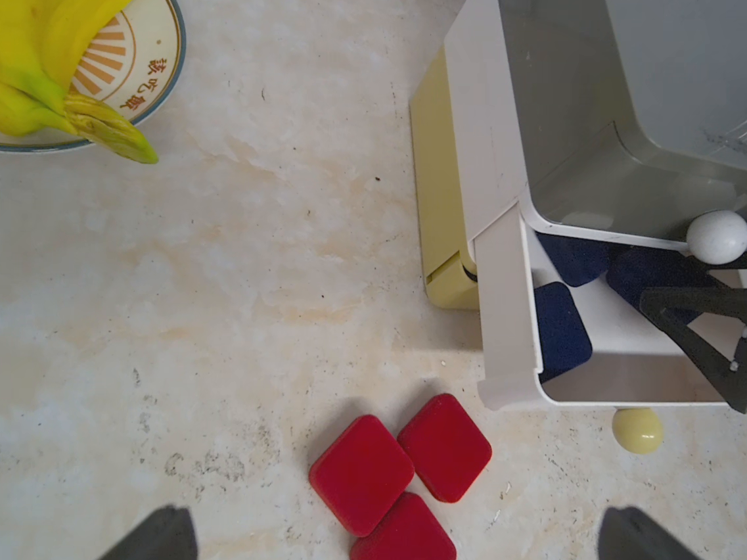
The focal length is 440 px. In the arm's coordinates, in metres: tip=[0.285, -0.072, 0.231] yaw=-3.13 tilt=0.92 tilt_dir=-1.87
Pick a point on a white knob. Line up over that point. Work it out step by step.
White knob: at (718, 236)
Spot straight below the gripper: (259, 481)
Offset right in the image ≈ 0.209 m
Offset up in the image ≈ 0.116 m
Image right, in the arm's axes = (cos(yaw), sin(yaw)) = (cos(-3.13), sin(-3.13)) = (-1.000, -0.012)
Image up, in the arm's axes = (-sin(yaw), cos(yaw)) = (0.012, -1.000)
Move = offset right × image right + offset up × image up = 0.209 × (-1.000, -0.012) + 0.116 × (0.012, -1.000) = (-0.208, -0.119) m
Target = tip + move = (0.285, -0.072) + (-0.208, -0.119) = (0.077, -0.191) m
Length of the move = √((-0.208)² + (-0.119)²) = 0.240 m
Lined up before the move (within 0.02 m)? 0.240 ≥ 0.02, so no
